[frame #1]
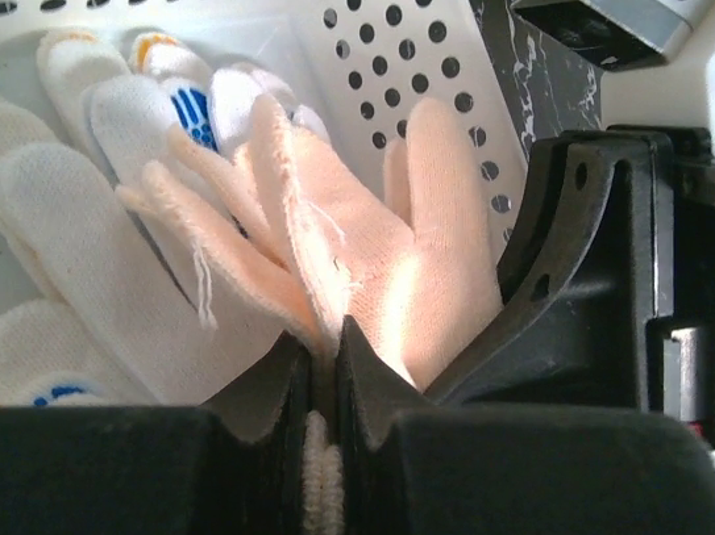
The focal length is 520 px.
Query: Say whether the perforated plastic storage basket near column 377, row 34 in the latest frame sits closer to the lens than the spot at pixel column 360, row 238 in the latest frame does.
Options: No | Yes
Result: No
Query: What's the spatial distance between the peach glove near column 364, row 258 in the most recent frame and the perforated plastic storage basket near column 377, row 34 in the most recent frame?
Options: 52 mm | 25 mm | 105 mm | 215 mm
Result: 105 mm
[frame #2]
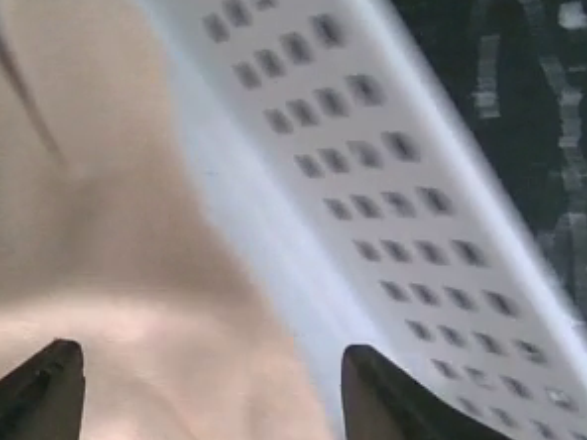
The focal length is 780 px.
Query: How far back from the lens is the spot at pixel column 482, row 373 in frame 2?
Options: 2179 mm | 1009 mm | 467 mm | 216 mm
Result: 216 mm
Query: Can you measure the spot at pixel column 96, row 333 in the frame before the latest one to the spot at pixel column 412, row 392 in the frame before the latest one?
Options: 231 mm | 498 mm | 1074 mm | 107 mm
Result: 107 mm
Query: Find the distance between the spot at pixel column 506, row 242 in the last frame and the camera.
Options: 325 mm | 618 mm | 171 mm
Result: 171 mm
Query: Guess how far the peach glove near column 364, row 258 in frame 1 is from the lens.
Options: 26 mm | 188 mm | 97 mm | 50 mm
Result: 188 mm
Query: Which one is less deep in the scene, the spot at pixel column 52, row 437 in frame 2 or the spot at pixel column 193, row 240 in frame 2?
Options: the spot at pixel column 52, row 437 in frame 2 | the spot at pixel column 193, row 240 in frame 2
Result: the spot at pixel column 52, row 437 in frame 2
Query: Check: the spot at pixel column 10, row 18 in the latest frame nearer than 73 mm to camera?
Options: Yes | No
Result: No
